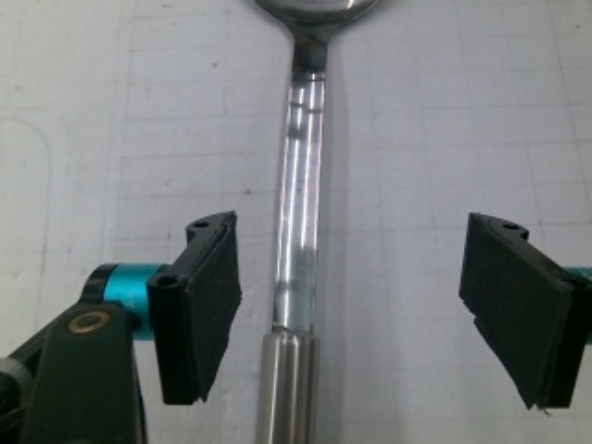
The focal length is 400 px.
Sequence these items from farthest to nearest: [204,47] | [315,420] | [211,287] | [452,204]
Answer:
1. [204,47]
2. [452,204]
3. [315,420]
4. [211,287]

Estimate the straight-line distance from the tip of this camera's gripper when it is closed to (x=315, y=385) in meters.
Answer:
0.072

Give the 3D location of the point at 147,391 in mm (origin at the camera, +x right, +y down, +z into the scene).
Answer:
(-62, 71, 169)

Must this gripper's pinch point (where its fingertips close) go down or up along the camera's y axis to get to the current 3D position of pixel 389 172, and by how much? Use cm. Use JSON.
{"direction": "up", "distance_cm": 3.0}

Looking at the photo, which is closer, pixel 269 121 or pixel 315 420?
pixel 315 420

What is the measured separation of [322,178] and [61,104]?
134 millimetres

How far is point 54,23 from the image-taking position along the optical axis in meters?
0.212

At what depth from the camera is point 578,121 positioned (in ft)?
0.614

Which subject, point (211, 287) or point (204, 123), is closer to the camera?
point (211, 287)

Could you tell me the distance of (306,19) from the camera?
0.202 metres

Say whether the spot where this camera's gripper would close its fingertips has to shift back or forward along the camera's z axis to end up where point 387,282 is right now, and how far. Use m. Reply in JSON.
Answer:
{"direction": "forward", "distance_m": 0.061}

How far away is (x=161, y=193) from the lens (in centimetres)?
18.8

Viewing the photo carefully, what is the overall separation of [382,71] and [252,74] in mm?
64

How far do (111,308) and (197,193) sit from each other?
0.395 feet

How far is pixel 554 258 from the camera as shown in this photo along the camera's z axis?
17.3 cm

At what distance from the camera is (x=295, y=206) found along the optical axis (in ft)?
0.603

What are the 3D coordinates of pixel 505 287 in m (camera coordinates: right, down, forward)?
(0.046, 0.014, 0.086)

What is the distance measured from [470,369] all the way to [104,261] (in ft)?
0.542

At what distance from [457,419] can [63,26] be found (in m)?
0.265

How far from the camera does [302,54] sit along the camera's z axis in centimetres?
19.8

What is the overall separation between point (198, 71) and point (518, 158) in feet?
0.527

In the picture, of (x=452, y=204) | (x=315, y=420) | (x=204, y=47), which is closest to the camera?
(x=315, y=420)

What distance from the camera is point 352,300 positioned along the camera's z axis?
0.173 m

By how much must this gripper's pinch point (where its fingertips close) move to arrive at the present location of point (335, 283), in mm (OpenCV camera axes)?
(3, 20, 62)

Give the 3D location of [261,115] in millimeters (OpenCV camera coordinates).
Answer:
(-16, -51, 195)

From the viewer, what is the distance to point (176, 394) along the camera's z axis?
0.076 m

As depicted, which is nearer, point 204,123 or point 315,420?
point 315,420
